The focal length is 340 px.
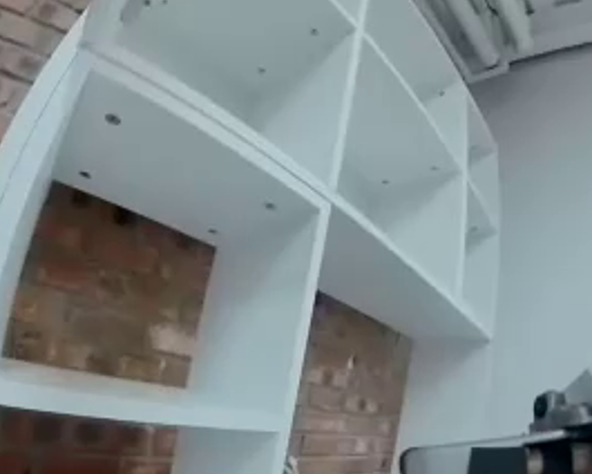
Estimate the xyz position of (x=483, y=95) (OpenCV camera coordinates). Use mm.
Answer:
(918, -766, 1638)

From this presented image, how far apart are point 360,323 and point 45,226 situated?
0.755 metres

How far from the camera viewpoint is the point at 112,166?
1.205ft

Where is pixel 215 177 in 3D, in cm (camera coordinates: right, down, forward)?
(-8.4, -6.4, 36.6)

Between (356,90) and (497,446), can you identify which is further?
(356,90)

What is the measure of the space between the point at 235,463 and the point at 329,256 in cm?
34.4

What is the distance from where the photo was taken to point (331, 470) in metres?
0.721

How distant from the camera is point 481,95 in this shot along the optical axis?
1647mm

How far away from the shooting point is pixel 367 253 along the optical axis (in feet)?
1.677

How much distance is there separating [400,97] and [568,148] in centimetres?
107.5

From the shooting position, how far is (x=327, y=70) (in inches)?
21.08

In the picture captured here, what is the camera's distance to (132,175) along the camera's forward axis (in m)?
0.381

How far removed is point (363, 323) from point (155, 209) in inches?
25.44

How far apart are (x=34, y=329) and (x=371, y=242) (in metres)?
0.494

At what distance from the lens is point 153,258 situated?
55.1 centimetres

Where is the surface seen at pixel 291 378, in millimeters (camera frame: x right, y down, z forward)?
(-5, 139, 312)

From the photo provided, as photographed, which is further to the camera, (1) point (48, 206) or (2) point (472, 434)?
(2) point (472, 434)

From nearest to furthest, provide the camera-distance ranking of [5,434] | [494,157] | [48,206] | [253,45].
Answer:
1. [5,434]
2. [48,206]
3. [253,45]
4. [494,157]

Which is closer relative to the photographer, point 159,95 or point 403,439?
point 159,95

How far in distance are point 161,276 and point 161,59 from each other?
370mm

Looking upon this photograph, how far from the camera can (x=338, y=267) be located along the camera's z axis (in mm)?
583

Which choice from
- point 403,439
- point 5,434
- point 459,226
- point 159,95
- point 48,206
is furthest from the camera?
point 403,439

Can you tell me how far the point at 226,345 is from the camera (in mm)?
413
